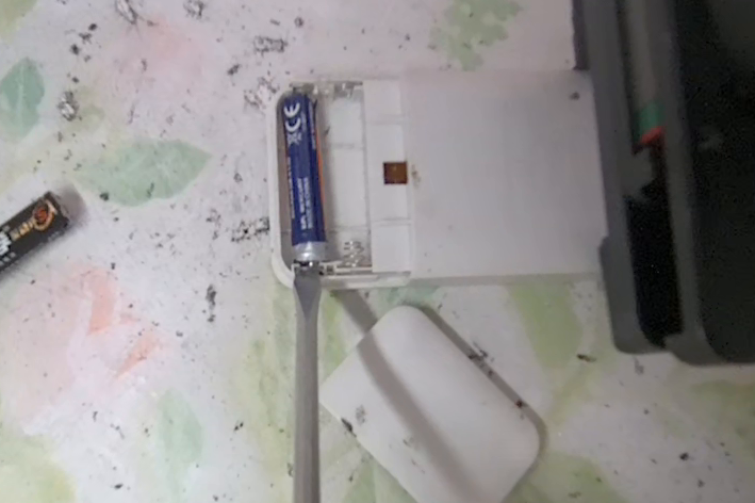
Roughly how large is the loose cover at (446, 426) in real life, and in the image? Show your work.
True span ≈ 5.4 cm
Edges: (360, 339), (511, 492)
Apparent span = √((511 - 360)² + (492 - 339)²) = 215 px
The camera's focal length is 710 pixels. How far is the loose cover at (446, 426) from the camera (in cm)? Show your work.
Distance = focal length · true span / apparent span = 710 · 5.4 / 215 = 17.8 cm
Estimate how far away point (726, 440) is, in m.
0.200
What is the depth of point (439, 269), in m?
0.184
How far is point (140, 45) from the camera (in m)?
0.207
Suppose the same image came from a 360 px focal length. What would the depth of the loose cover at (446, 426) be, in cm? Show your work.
Distance = focal length · true span / apparent span = 360 · 5.4 / 215 = 9.0 cm
